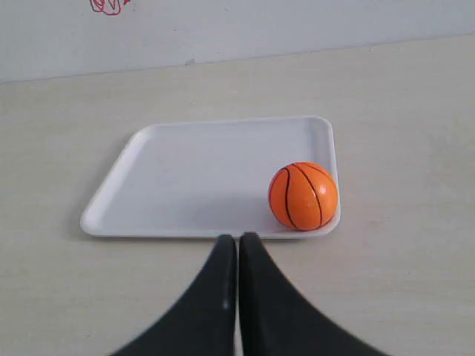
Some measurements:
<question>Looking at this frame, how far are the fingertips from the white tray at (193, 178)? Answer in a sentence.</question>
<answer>The gap between the jaw tips and the white tray is about 12.0 inches.</answer>
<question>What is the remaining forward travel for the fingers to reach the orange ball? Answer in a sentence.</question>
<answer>In the gripper's forward direction, the gap from the tips to the orange ball measures 6.6 inches.</answer>
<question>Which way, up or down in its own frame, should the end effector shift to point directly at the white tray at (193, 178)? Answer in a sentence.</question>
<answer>In the gripper's own frame, the vertical direction toward the white tray at (193, 178) is down.</answer>
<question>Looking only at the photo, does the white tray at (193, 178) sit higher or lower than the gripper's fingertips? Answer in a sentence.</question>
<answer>In the photo, the white tray at (193, 178) appears higher than the gripper's fingertips.</answer>
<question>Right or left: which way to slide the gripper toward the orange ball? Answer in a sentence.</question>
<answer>Horizontally, the orange ball is offset from the gripper to the right.</answer>
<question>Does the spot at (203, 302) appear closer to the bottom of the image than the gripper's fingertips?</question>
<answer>Yes.</answer>
